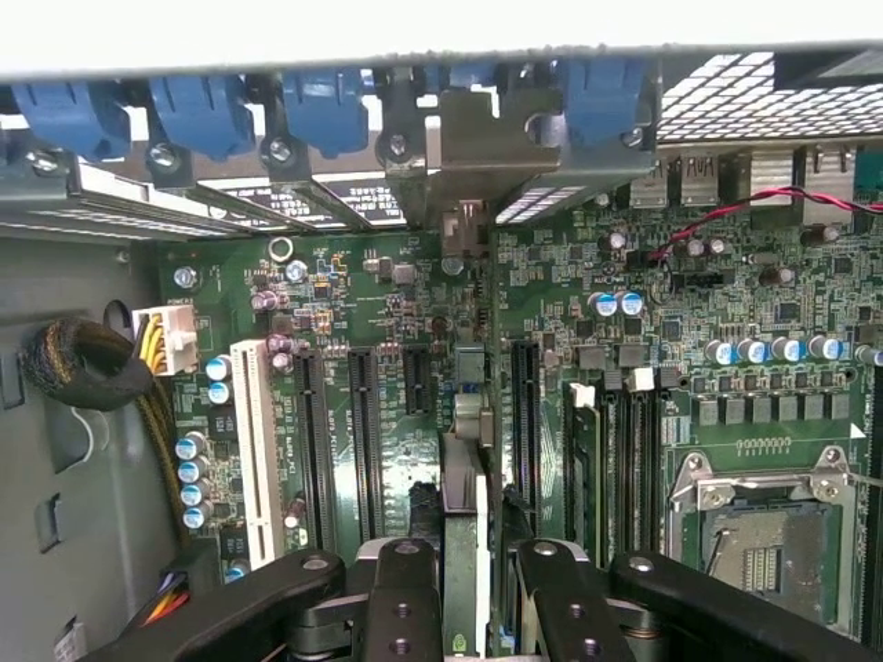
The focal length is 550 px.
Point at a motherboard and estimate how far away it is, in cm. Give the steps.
Position in the image: (676, 406)
Edge pixels: (174, 390), (873, 423)
Size in pixels = sqrt((873 - 174)^2 + (423 - 390)^2) = 700 px
Real size ≈ 27.5 cm
Depth = focal length * real size / size in pixels = 550 * 27.5 / 700 = 21.6 cm
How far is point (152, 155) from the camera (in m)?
0.092
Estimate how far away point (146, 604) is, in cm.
18.3
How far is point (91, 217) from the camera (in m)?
0.120
